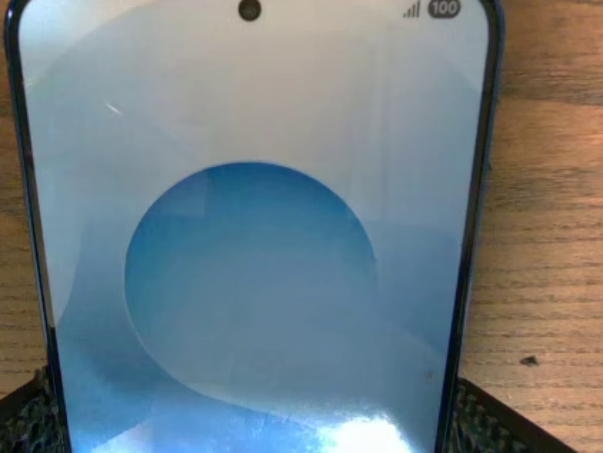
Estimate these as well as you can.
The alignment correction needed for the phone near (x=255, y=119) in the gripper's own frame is 0.1 cm to the right and 5.7 cm up.
